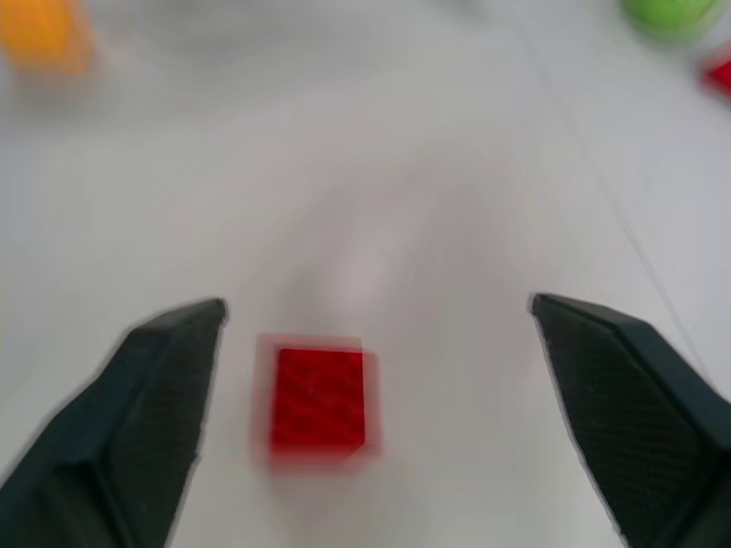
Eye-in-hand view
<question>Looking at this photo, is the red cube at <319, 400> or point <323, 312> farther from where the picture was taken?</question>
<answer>point <323, 312></answer>
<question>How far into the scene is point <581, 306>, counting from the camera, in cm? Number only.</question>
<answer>8.9</answer>
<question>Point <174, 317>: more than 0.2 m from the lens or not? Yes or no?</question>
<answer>no</answer>
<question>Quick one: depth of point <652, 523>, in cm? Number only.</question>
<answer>6.5</answer>
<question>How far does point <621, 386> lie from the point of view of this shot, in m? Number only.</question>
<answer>0.070</answer>
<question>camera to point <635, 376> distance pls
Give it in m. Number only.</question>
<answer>0.067</answer>
